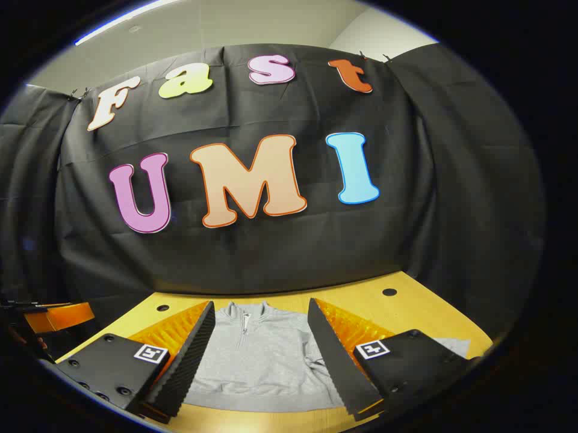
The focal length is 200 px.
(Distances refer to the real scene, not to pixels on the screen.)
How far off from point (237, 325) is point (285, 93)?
0.988 metres

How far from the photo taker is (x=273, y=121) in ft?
2.170

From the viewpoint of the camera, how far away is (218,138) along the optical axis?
0.618m

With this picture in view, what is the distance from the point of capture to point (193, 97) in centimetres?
58.3

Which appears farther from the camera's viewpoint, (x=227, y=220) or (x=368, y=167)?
(x=368, y=167)

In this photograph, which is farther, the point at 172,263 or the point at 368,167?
the point at 368,167

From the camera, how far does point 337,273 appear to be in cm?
70.4

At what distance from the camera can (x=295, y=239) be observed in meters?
0.682

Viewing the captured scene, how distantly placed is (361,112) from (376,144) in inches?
7.66

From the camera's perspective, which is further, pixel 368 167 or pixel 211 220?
pixel 368 167

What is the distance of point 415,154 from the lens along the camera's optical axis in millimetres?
785

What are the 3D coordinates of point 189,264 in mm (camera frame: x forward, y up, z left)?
(638, -206, 370)

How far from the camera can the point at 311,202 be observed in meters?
0.693

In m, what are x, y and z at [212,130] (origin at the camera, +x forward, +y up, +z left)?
(0.611, 0.365, 0.270)

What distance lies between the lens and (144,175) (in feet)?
1.842

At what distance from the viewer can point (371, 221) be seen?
0.726m

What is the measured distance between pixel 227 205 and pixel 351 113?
0.714 meters

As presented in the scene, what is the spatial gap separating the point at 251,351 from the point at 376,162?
0.877 meters

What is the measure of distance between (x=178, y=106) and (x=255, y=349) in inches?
38.57

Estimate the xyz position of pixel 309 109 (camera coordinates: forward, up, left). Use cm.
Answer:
(69.3, 50.2, -10.4)

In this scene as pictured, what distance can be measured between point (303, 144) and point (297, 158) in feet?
0.244
